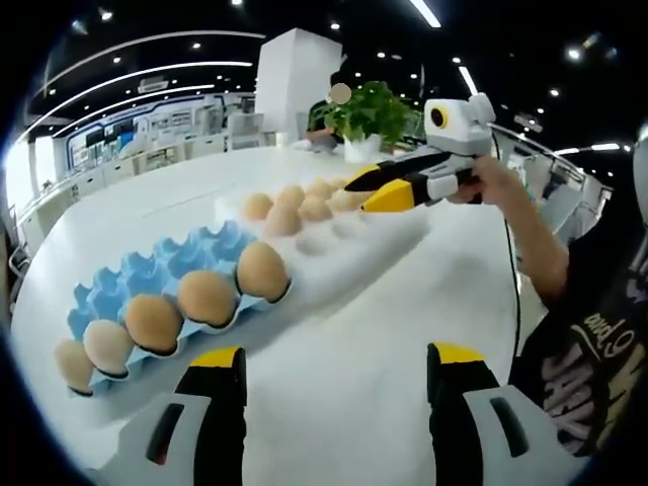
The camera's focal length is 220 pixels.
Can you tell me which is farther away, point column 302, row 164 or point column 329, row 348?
point column 302, row 164

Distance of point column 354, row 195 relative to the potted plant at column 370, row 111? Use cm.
47.7

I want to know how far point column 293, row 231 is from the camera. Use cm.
22.7

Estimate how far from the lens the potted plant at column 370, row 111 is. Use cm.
59.1

